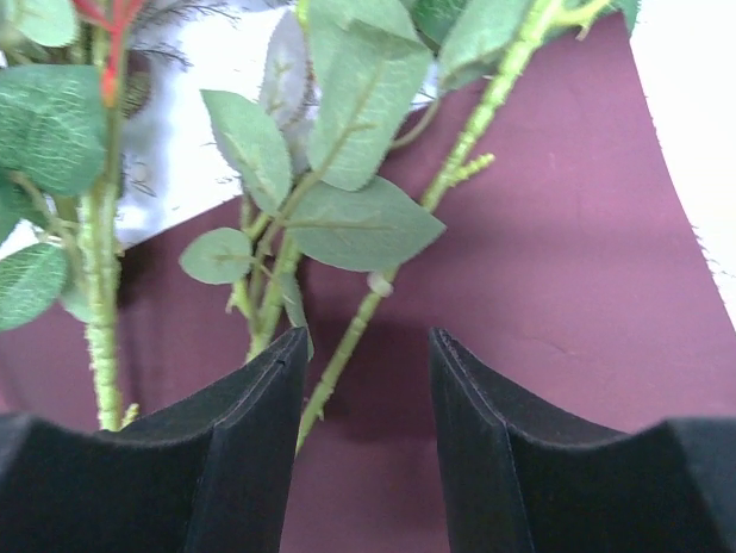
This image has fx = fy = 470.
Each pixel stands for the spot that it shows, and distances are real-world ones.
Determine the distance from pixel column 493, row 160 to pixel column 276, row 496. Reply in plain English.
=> Approximately 4.6 inches.
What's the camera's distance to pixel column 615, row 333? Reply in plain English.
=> Looks like 5.9 inches.
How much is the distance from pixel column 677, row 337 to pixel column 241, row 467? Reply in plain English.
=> It's about 5.5 inches.
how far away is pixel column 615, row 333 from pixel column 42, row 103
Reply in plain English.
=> roughly 6.9 inches
